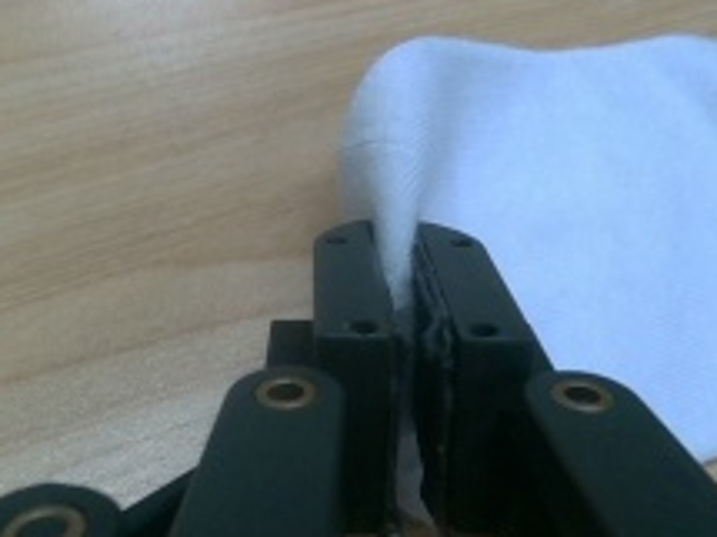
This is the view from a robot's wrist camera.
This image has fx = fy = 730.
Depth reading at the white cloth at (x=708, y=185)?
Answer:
Approximately 14.4 cm.
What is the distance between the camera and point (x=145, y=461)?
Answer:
10.2 cm or so.
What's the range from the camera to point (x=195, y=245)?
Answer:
That's 12.0 cm.
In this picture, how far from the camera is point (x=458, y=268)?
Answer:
Its depth is about 9.7 cm.
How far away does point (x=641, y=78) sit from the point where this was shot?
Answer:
15.4 cm, roughly.
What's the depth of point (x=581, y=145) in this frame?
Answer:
Close to 13.6 cm.
